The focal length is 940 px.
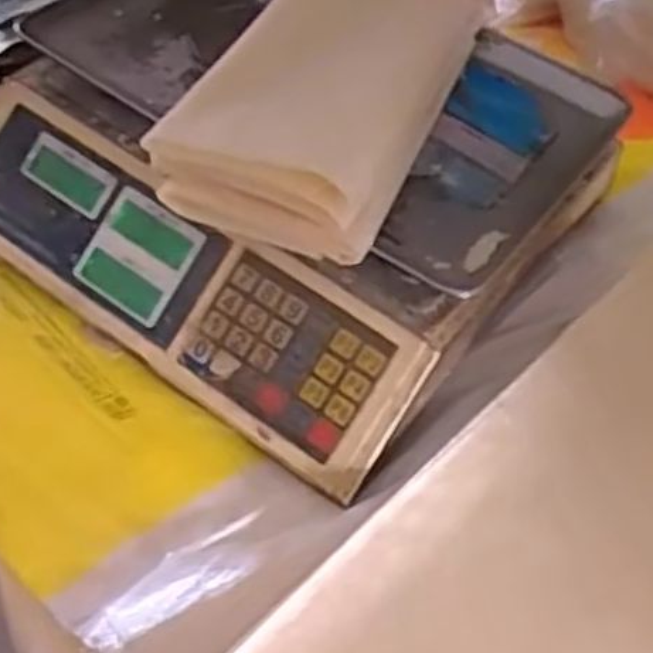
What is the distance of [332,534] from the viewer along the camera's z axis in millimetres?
480

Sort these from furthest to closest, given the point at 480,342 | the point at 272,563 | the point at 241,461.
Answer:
1. the point at 480,342
2. the point at 241,461
3. the point at 272,563

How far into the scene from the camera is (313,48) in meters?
0.53

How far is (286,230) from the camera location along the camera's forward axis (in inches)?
18.93

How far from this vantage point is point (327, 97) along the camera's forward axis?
503 millimetres

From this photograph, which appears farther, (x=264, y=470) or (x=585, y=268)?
(x=585, y=268)

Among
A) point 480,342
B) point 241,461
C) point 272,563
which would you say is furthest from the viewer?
point 480,342

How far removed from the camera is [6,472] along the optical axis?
504 millimetres

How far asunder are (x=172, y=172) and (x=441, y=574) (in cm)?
24.4

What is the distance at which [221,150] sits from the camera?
1.523 feet

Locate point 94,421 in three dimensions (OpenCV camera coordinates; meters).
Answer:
(-0.129, 0.053, 0.525)

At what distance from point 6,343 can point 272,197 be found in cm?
20.0

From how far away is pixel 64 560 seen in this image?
0.47 m

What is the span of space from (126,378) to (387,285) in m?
0.16

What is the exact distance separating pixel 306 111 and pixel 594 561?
10.91 inches

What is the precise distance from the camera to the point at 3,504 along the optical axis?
1.604 feet

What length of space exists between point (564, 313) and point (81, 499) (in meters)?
0.32

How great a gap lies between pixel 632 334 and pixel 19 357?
0.37 metres

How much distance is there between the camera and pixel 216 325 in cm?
53.3

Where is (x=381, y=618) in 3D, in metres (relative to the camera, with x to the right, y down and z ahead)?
(0.027, 0.140, 0.454)

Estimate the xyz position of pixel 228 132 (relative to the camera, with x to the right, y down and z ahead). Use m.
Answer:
(-0.050, -0.099, 0.477)

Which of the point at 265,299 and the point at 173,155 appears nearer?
the point at 173,155

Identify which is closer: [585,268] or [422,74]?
[422,74]
